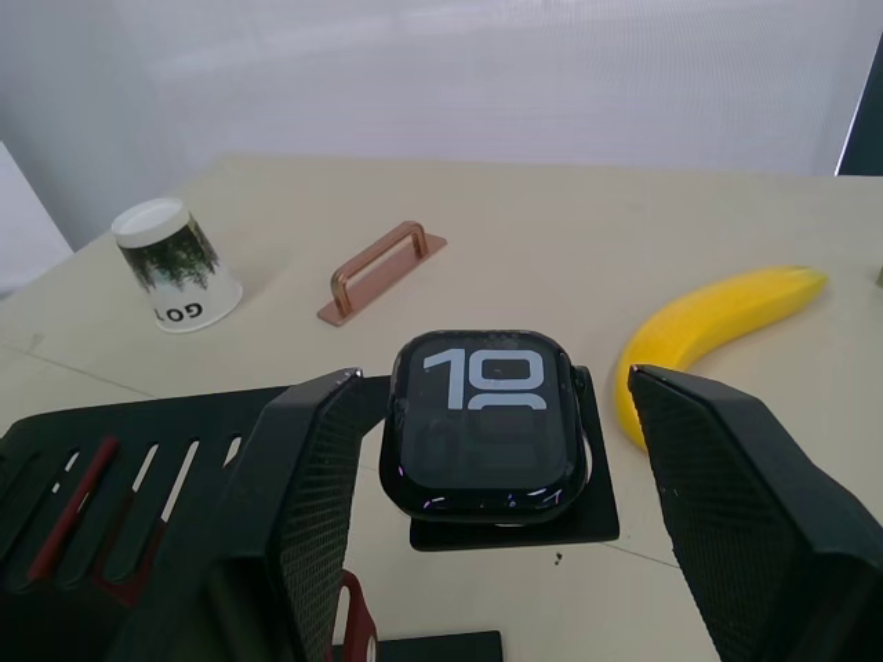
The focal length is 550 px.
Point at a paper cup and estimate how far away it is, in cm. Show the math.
Position in the image: (175, 264)
Edge pixels: (146, 202), (209, 324)
Apparent span = √((209 − 146)² + (324 − 202)²) = 137 px
Physical span ≈ 11.3 cm
Distance from the camera = focal length × physical span ÷ apparent span = 550 × 11.3 ÷ 137 = 45.4 cm
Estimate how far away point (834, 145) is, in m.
0.593
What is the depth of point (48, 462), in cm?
12.3
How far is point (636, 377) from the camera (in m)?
0.111
